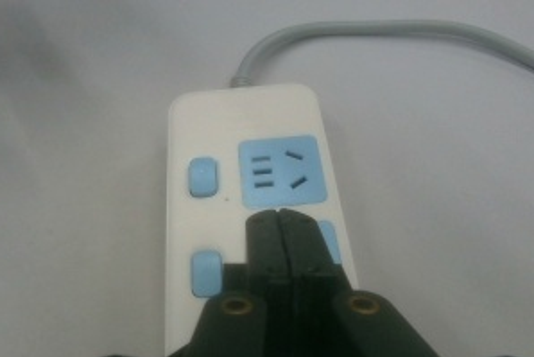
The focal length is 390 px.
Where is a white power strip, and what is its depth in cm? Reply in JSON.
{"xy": [249, 165], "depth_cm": 16.4}
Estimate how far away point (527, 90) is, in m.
0.21
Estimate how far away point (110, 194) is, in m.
0.20
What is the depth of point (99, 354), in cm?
16.2
